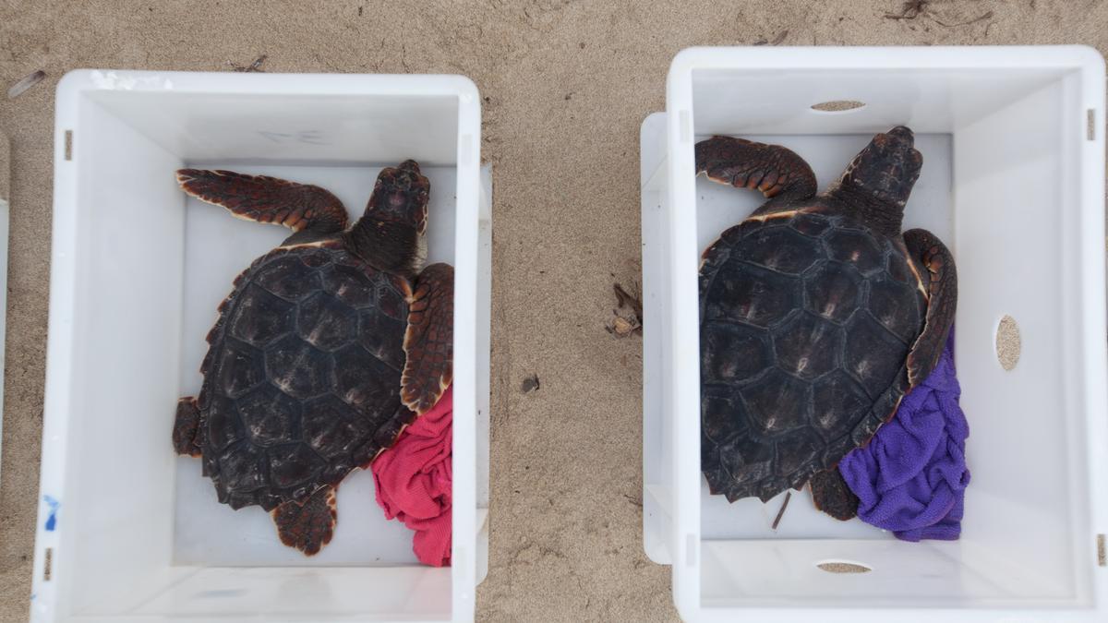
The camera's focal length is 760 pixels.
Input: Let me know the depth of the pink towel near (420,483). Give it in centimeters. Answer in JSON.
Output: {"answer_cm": 84.4}
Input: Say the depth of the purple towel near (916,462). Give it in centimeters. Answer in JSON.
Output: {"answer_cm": 85.1}
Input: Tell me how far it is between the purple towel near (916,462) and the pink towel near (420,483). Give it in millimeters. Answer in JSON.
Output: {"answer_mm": 559}
